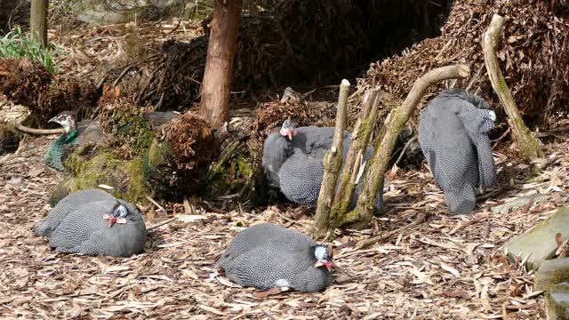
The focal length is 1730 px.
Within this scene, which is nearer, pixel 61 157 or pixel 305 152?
pixel 305 152

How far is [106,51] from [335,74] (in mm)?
3505

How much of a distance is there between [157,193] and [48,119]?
477 cm

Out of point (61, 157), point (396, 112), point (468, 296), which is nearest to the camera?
point (468, 296)

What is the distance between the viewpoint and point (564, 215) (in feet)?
30.9

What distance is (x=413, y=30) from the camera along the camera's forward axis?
19.0 metres

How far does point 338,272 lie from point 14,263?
2323 mm

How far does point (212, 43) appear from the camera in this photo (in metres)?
14.2

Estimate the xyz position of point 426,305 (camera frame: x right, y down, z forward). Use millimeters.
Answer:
(729, 748, 8920)

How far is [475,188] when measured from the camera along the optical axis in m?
11.4

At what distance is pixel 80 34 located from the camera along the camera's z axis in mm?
22065

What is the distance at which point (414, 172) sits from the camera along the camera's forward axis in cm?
1313

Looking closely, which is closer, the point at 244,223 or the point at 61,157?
the point at 244,223

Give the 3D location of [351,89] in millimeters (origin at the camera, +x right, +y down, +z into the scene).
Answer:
(663, -698, 17128)

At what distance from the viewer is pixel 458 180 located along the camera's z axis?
11116 millimetres

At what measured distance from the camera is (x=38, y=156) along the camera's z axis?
51.3ft

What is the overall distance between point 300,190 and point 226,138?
1.48 m

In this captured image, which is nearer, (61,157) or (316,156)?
(316,156)

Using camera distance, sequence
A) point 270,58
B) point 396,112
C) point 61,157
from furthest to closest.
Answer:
point 270,58 > point 61,157 > point 396,112

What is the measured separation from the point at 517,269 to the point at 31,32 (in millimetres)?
10675

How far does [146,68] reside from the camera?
17658 mm

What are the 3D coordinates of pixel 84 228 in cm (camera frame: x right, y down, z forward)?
(-126, 43, 1092)

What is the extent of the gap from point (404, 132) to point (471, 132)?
2052mm
